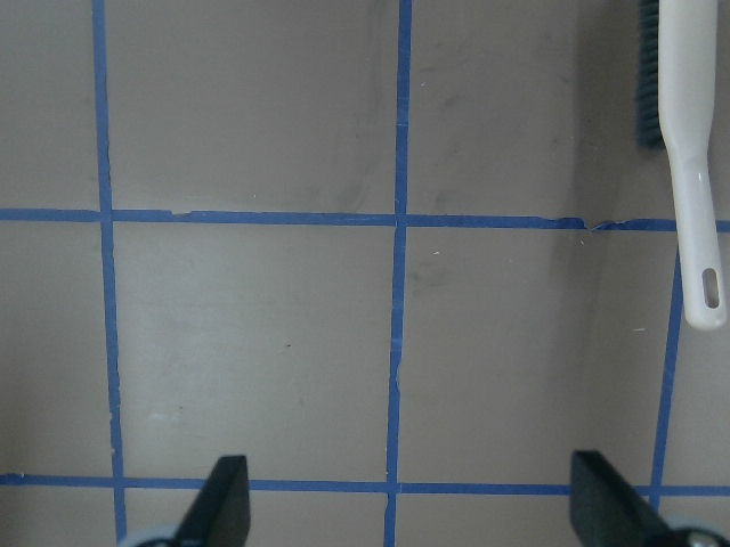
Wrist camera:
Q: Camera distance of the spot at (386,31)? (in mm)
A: About 417 mm
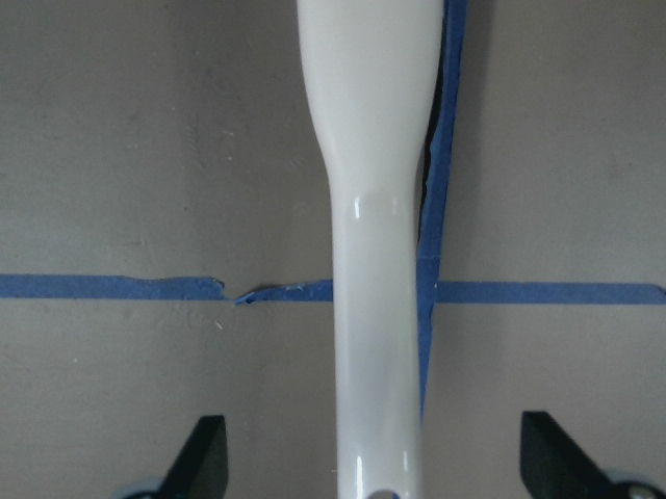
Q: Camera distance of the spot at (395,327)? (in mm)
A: About 130 mm
